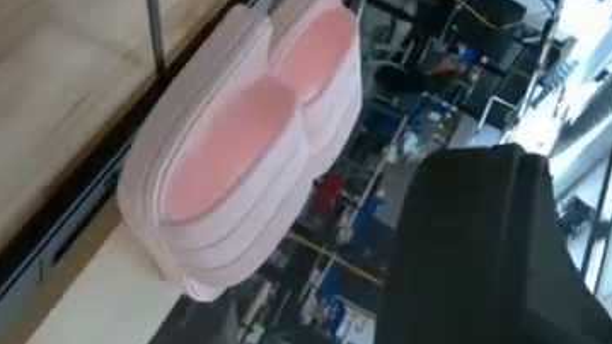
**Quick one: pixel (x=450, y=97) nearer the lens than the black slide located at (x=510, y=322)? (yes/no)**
no

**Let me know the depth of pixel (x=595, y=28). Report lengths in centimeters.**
It's roughly 448.6cm from the lens.

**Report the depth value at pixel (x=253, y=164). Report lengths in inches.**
Roughly 10.1in.

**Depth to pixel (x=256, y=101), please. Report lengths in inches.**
About 10.1in from the camera.

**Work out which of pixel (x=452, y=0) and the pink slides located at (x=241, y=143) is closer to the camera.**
The pink slides located at (x=241, y=143), I think.

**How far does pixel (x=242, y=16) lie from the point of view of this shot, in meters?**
It's roughly 0.224m from the lens.

